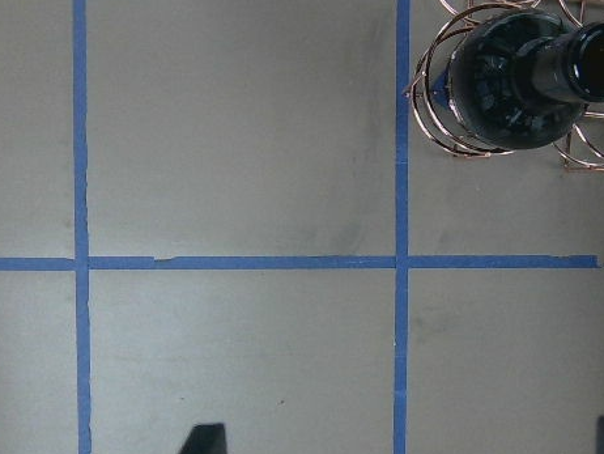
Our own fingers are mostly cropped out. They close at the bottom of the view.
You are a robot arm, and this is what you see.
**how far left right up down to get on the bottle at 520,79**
Right 5.9 cm, up 10.7 cm

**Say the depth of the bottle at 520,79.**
About 27.2 cm

